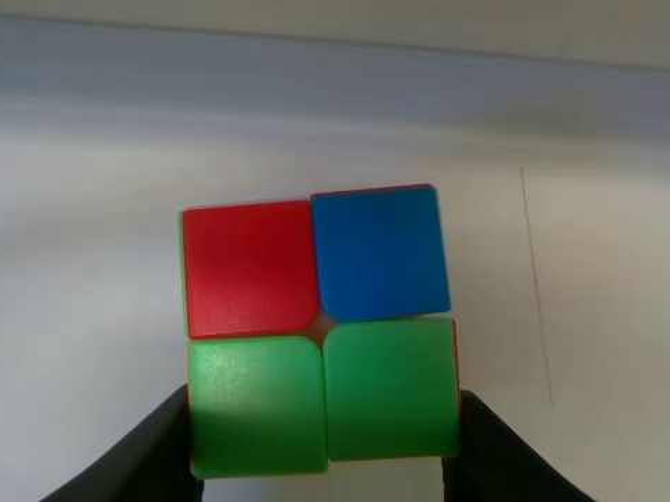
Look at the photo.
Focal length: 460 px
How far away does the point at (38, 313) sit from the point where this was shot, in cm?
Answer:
15.1 centimeters
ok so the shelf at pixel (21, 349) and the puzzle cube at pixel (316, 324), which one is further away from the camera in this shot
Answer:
the shelf
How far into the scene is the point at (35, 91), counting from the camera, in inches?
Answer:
7.4 inches
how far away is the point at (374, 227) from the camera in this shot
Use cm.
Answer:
8.4 centimeters
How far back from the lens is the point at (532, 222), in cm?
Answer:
18.6 centimeters
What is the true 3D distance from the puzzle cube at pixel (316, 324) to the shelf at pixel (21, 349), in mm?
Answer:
119 millimeters
